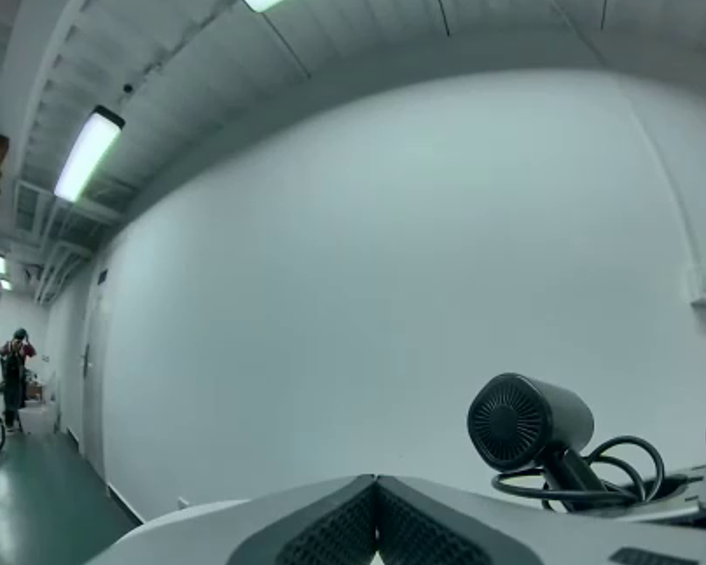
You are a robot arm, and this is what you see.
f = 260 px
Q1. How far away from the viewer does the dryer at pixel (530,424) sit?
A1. ~5 inches.

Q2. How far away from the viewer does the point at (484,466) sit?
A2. ~18 inches.

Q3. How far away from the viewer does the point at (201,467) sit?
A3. ~33 inches.

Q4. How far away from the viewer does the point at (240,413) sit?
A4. ~32 inches.

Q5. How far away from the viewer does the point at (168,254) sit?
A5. ~57 inches.

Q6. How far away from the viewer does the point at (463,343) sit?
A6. ~23 inches.

